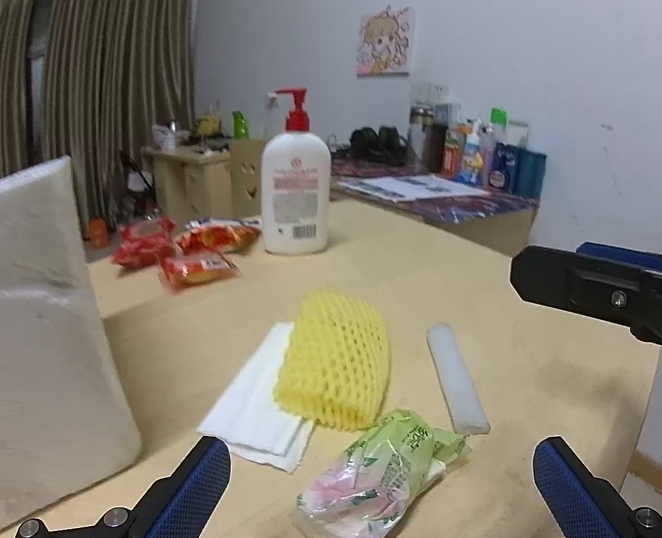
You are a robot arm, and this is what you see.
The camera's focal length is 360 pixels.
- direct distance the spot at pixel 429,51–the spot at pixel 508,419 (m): 1.33
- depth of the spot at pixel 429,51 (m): 1.13
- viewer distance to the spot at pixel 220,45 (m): 2.47
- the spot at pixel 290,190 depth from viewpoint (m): 0.40
